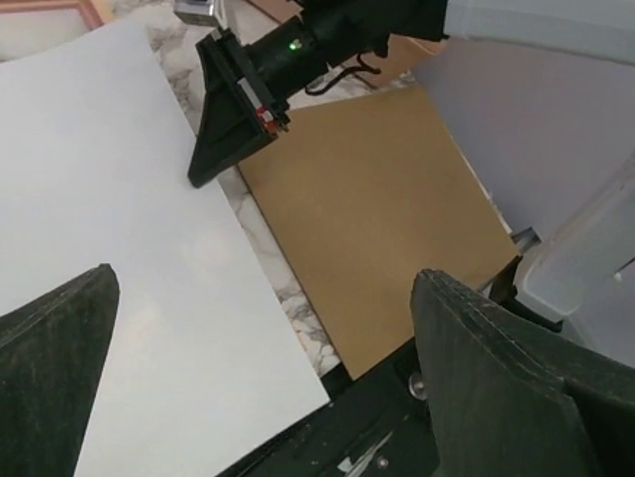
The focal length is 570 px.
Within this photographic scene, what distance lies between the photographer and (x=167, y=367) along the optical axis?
47.4 cm

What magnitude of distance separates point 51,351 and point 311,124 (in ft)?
2.035

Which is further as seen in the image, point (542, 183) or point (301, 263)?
point (542, 183)

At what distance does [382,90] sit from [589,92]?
27.8cm

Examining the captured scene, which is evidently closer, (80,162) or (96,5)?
(80,162)

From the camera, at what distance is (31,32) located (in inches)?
20.47

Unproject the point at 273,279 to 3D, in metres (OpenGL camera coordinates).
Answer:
(-0.044, -0.041, -0.577)

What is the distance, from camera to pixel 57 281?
446 millimetres

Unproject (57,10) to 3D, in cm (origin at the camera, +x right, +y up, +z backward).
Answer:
(-26.1, 22.8, -54.7)

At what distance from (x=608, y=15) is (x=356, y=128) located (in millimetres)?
401

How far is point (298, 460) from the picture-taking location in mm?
515

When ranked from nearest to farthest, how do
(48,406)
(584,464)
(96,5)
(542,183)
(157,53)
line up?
(584,464)
(48,406)
(96,5)
(157,53)
(542,183)

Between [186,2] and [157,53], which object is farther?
[157,53]

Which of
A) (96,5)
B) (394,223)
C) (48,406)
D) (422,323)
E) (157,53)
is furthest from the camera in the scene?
(394,223)

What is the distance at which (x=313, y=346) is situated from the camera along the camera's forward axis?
0.572 m

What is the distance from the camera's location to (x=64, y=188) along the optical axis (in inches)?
18.80

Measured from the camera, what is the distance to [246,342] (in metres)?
0.525

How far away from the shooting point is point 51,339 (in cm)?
10.5

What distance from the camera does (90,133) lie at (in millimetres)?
512

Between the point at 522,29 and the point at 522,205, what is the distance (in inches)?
20.66

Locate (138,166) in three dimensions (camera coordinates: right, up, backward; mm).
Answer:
(-169, 68, -527)

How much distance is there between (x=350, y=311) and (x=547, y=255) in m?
0.205

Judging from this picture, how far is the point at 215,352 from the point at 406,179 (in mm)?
383
